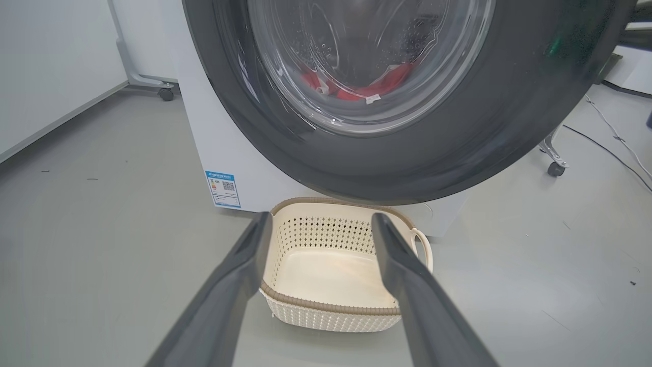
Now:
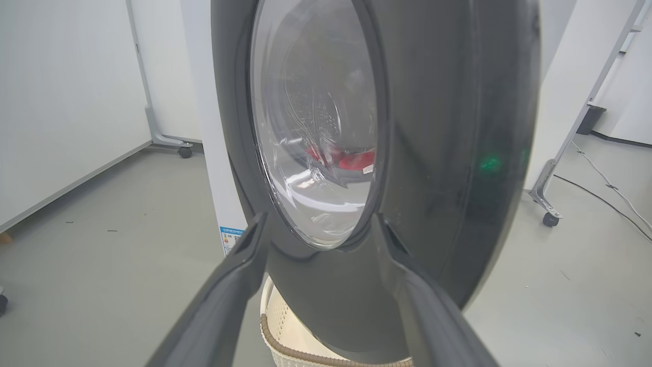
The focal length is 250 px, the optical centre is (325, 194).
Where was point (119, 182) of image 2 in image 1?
[95, 128]
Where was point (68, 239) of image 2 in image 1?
[45, 189]
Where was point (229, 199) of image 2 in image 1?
[212, 138]
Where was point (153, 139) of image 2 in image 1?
[129, 80]
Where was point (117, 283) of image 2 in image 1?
[101, 232]
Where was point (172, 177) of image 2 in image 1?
[153, 122]
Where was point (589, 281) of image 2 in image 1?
[589, 231]
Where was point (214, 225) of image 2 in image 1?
[202, 172]
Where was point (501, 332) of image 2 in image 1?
[499, 279]
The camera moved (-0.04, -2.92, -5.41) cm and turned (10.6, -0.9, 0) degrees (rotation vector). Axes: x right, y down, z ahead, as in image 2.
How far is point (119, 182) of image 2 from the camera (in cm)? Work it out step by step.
Same point in image 1: (95, 128)
Lens distortion: too large to triangulate
Depth: about 98.5 cm
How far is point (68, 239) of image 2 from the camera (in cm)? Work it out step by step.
Same point in image 1: (45, 189)
Lens distortion: too large to triangulate
Depth: about 70.5 cm
